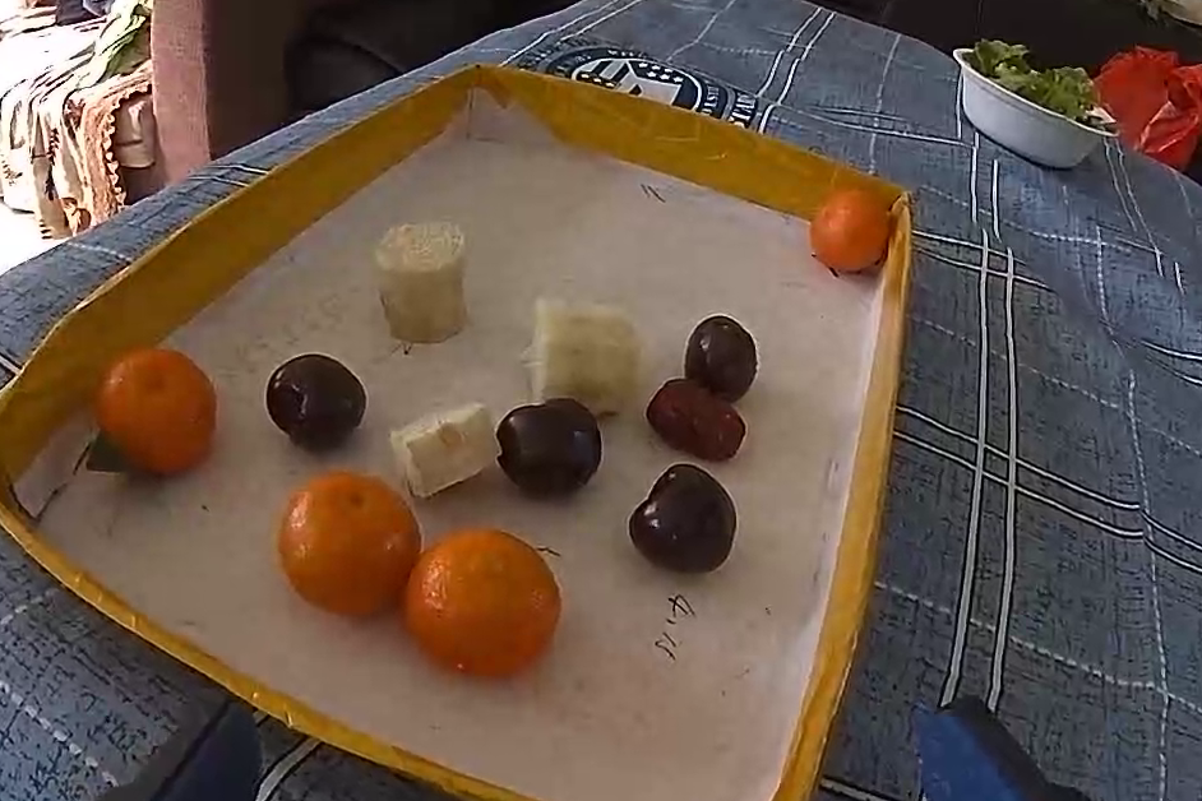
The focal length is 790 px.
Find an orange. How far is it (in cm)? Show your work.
Position in the image: (480, 591)
Edge pixels: (415, 569), (551, 637)
Apparent size = sqrt((551 - 415)^2 + (637 - 569)^2) = 152 px
Physical size ≈ 3.5 cm
Distance from the camera = focal length * physical size / apparent size = 790 * 3.5 / 152 = 18.2 cm
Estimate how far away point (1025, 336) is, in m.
0.338
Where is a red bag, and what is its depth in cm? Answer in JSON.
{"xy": [1160, 101], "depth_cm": 84.3}
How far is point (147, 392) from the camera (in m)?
0.191
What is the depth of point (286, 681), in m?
0.175
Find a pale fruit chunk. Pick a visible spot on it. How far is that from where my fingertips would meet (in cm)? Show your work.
Where the fingertips would meet: at (592, 677), depth ≈ 13.1 cm
Pale fruit chunk: at (416, 257), depth ≈ 25.1 cm
Forward = object depth - fingertip depth = 25.1 - 13.1 = 12.0 cm
Right of the fingertips ≈ -5.9 cm
Down from the fingertips ≈ -10.7 cm
Straight-line distance = sqrt(forward^2 + right^2 + down^2) = sqrt(12.0^2 + (-5.9)^2 + (-10.7)^2) = 17.1 cm
